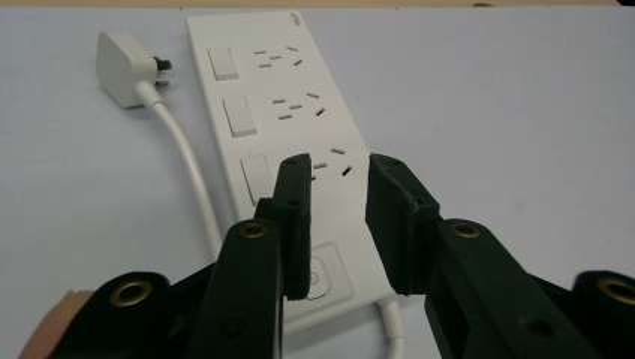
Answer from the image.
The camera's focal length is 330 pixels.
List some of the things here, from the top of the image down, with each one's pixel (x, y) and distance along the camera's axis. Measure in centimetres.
- white power plug: [122, 63], 18.8 cm
- white power strip: [270, 94], 20.5 cm

